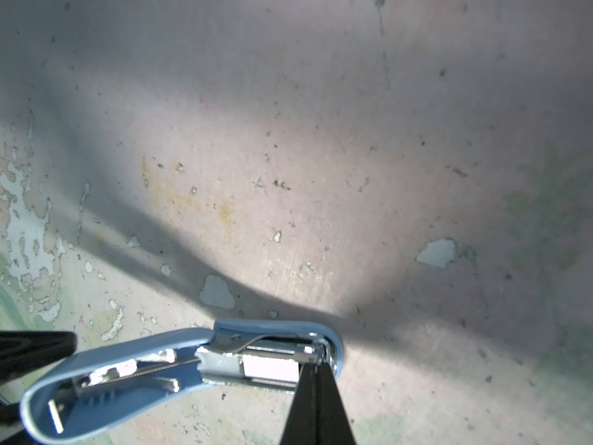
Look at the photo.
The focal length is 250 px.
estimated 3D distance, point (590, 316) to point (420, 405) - 65 millimeters
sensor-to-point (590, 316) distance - 69 millimeters
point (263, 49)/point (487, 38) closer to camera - Point (487, 38)
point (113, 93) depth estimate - 120 millimeters
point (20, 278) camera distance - 198 millimeters
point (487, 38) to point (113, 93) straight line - 143 millimeters
